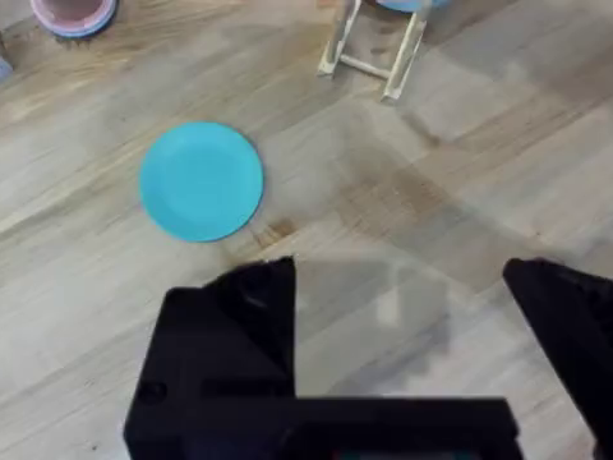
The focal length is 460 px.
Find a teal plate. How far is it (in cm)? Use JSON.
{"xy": [202, 182], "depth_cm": 43.7}
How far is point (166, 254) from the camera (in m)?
0.431
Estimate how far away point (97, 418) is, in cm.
40.8
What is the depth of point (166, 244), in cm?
43.2
